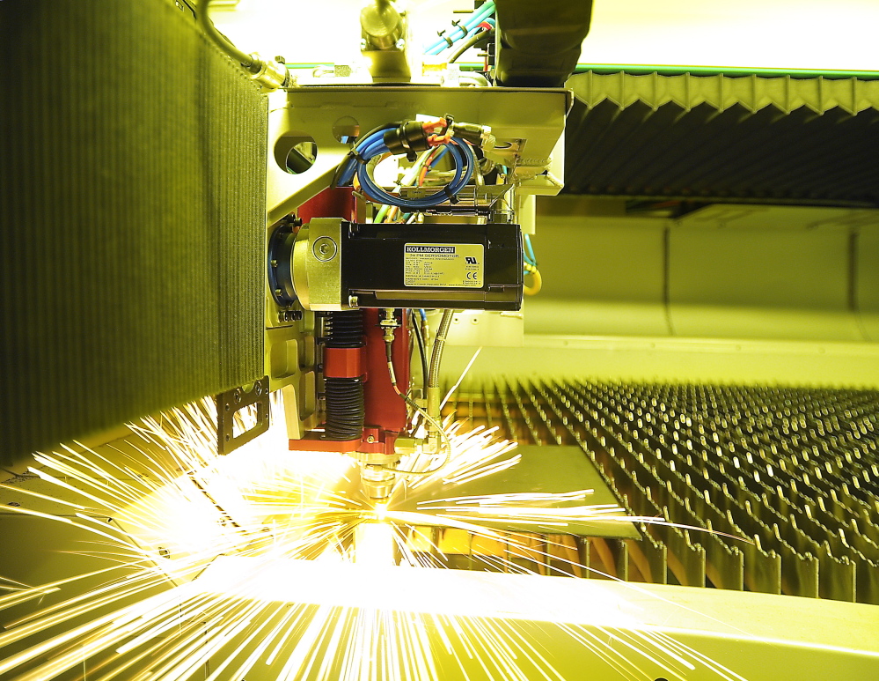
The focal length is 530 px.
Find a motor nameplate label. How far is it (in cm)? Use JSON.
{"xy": [443, 264], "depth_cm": 47.1}
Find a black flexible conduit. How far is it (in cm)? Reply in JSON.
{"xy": [344, 388], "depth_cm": 58.7}
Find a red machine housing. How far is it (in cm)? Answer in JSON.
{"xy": [363, 359], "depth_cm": 60.6}
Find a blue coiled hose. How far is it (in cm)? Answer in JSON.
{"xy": [390, 199], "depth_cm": 49.7}
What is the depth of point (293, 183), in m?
0.49
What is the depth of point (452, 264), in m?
0.47
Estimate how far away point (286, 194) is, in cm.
48.7
